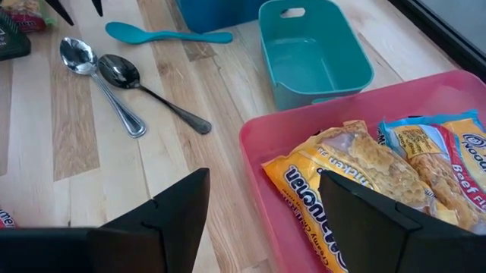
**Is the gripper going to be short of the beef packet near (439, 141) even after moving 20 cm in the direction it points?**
Nope

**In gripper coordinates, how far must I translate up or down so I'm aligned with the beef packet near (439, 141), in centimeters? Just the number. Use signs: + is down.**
2.8

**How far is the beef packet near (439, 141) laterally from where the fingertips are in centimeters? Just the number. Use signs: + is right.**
17.2

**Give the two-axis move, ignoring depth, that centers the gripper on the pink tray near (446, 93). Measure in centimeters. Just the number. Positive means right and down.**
[21.1, -0.7]

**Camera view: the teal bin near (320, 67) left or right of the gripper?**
right

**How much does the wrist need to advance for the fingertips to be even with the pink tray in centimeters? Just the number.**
17.2

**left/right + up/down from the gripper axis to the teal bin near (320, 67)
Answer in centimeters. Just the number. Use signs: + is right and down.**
[9.4, -2.7]

